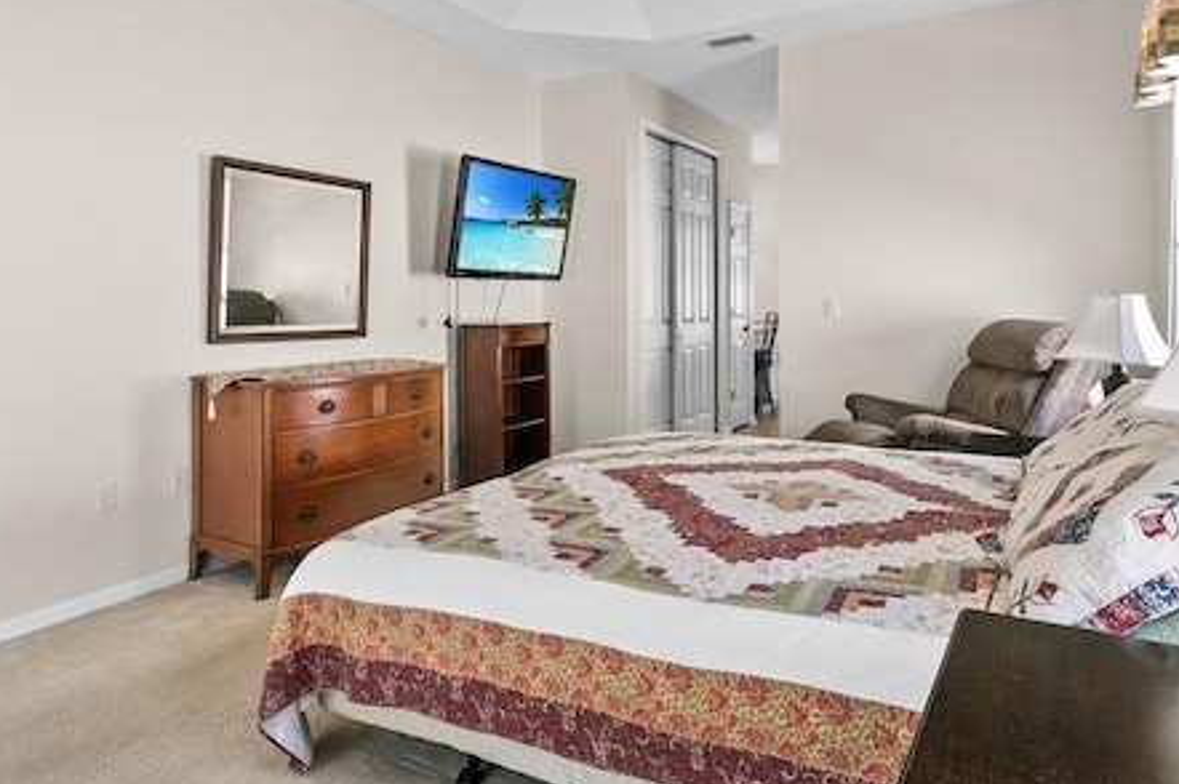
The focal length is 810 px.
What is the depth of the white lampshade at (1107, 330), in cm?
264.5
